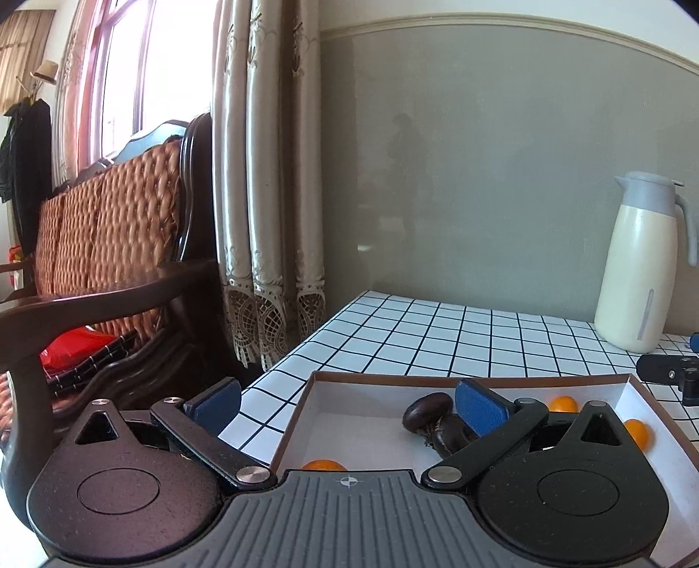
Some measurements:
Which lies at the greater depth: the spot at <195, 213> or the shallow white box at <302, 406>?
the spot at <195, 213>
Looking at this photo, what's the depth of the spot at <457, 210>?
54.7 centimeters
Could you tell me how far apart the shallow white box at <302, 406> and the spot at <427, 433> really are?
10.0 centimeters
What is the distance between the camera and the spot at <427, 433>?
23.7 centimeters
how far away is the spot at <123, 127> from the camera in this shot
113.2 centimeters
